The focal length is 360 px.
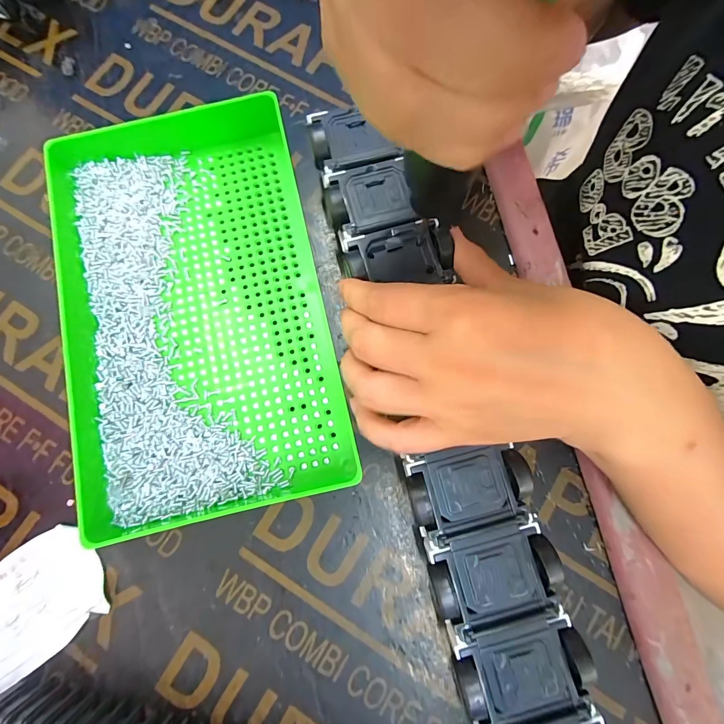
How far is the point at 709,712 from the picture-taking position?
191 mm

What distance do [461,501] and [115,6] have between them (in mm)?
451

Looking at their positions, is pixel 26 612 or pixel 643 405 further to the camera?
pixel 26 612

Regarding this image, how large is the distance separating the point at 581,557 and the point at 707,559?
2.31 inches

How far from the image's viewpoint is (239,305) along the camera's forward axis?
0.23 meters

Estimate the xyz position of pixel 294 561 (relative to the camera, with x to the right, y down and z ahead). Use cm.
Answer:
(-4.0, 11.9, 21.3)

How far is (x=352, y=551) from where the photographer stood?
0.700 ft

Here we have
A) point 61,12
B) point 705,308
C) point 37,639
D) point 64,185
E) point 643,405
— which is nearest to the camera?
point 643,405

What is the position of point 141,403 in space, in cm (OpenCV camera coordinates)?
(-13.2, 2.5, 21.4)

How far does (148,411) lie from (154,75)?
25.9 centimetres

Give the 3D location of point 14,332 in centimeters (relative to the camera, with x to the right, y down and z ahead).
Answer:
(-23.5, -2.0, 24.1)

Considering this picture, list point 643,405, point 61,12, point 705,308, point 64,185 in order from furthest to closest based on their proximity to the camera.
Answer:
1. point 61,12
2. point 64,185
3. point 705,308
4. point 643,405

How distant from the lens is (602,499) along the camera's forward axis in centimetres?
21.3

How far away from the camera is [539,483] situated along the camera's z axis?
220 mm

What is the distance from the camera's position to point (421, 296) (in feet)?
0.49

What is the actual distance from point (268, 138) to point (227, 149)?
0.096 ft

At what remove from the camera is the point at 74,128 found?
0.883 feet

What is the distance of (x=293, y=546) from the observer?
214 millimetres

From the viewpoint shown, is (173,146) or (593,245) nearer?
(593,245)

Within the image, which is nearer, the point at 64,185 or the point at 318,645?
the point at 318,645

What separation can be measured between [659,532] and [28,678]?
13.97 inches

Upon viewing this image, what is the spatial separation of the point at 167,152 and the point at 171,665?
0.32m

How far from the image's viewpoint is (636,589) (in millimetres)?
200
